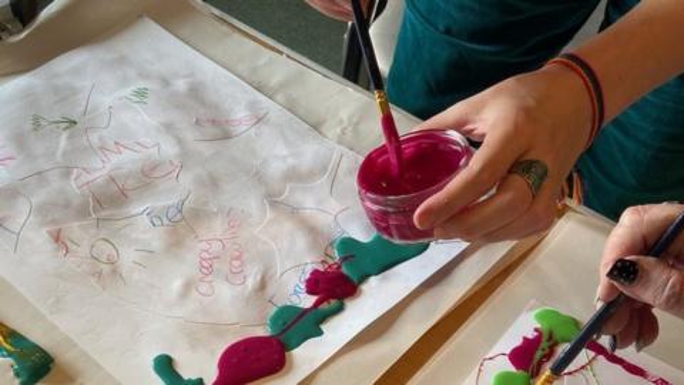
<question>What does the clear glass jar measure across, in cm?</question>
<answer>7.8 cm</answer>
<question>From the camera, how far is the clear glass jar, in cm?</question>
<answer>71.4 cm</answer>
